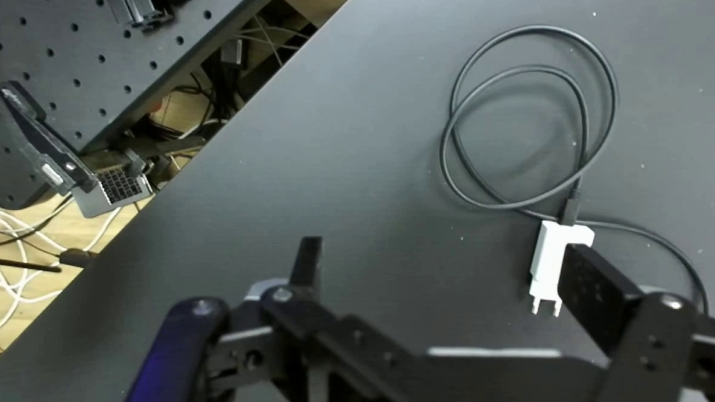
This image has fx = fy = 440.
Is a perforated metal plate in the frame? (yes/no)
yes
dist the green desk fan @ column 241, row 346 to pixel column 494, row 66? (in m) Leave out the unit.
not found
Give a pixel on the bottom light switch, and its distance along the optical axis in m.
not in this picture
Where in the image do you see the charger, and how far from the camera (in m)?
column 548, row 252, 0.372 metres
